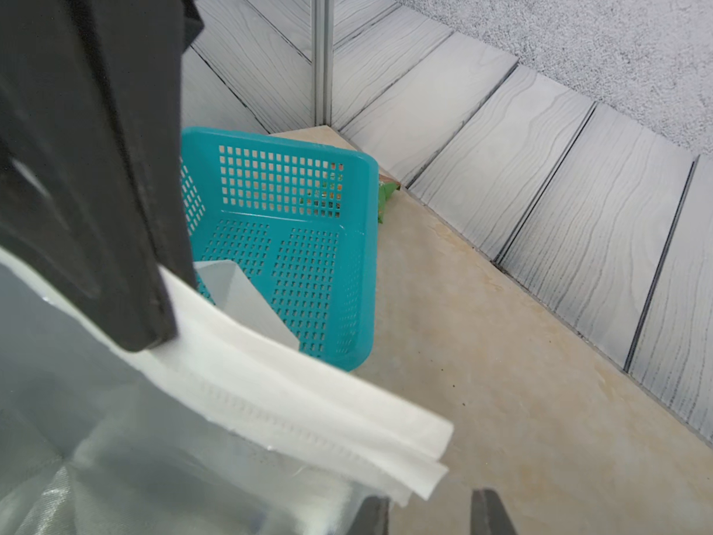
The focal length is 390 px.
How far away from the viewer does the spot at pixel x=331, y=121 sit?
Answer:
32.5in.
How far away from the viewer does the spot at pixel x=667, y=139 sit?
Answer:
14.7in.
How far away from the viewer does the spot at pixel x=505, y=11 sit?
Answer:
19.2in.
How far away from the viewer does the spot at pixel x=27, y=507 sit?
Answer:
11.7in.
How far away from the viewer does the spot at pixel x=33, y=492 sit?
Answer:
11.8in.
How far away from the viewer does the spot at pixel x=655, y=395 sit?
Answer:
16.2in.
